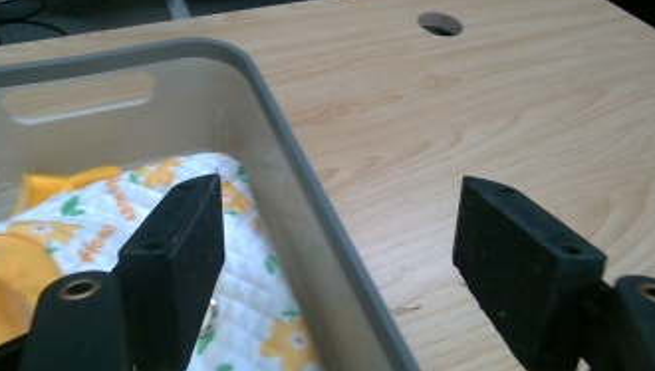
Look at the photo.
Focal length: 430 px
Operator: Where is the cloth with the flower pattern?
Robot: The flower-patterned cloth is inside the plastic bin.
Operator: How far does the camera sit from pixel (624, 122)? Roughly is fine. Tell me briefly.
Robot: 0.40m or so.
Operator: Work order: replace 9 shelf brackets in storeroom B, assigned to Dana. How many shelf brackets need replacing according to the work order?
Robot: 9 brackets
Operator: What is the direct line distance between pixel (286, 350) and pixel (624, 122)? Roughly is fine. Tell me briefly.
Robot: Looks like 0.37m.
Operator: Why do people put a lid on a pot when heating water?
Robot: A lid keeps the heat in, so the water boils sooner.
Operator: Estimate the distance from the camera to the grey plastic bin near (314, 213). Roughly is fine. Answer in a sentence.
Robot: I'd say 0.19m.
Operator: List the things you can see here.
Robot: There is a plastic bin, a floral quilted cloth, some yellow-orange material, a wooden table with a round hole, and two black gripper fingers.
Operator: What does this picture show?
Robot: A robot gripper's two black fingers are held over a wooden table, with a grey plastic bin holding a quilted floral cloth on the left.
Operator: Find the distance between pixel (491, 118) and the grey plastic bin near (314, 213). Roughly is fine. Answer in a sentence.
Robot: It's about 0.25m.
